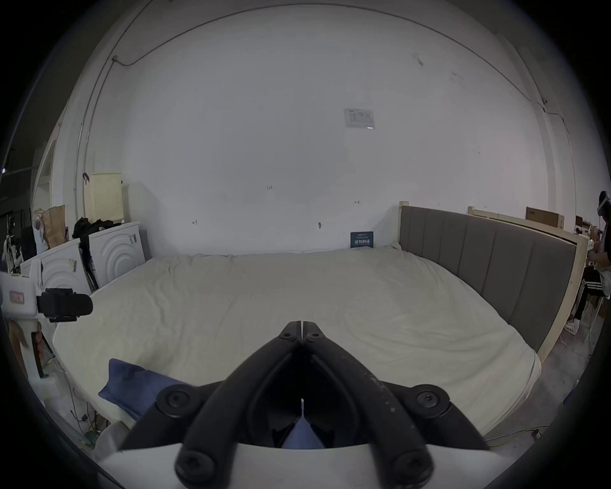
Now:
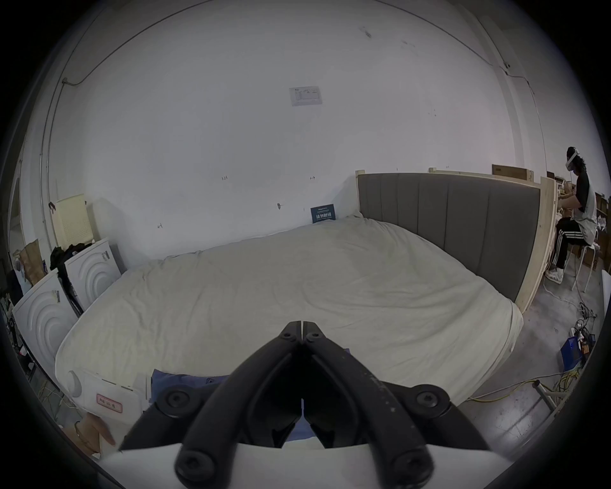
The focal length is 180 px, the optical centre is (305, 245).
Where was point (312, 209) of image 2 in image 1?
[352, 234]
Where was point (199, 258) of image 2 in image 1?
[231, 263]
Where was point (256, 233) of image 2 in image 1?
[292, 248]
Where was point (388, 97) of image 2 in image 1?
[437, 130]
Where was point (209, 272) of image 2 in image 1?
[242, 280]
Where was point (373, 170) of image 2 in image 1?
[417, 203]
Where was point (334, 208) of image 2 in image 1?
[373, 236]
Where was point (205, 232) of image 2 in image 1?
[240, 237]
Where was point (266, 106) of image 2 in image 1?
[319, 123]
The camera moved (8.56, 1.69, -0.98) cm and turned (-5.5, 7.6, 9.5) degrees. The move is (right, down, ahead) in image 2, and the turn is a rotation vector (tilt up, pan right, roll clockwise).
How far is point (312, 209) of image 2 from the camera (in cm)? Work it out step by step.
In image 1: (352, 234)
Lens distortion: small
Without the rotation = (352, 234) rotated by (5.5, -7.6, -9.5) degrees = (324, 211)
Parallax in x = 324 - 312 = 12 px
Pixels from centre = 324 - 305 = 19 px
Depth = (focal length * move right - pixels from centre * move ahead) / parallax = (180 * 8.56 - 19 * (-0.98)) / 12 = (1540.8 - (-18.62)) / 12 = 1559.42 / 12 = 130.0 cm
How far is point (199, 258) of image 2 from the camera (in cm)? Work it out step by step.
In image 1: (231, 263)
Lens distortion: too large to triangulate
Depth: about 100.3 cm
